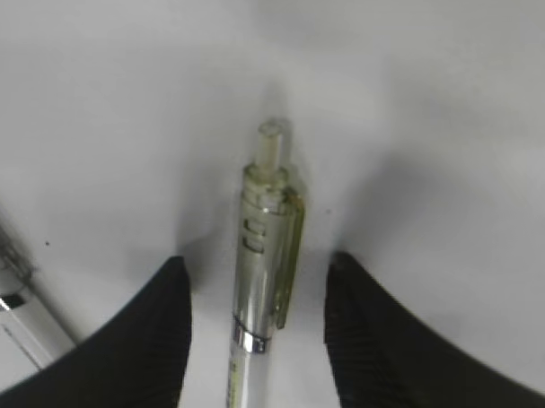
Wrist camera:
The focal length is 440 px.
In the wrist camera image, the vertical offset of the pen located at <272, 210> from the gripper's pointing line is 2.3cm up.
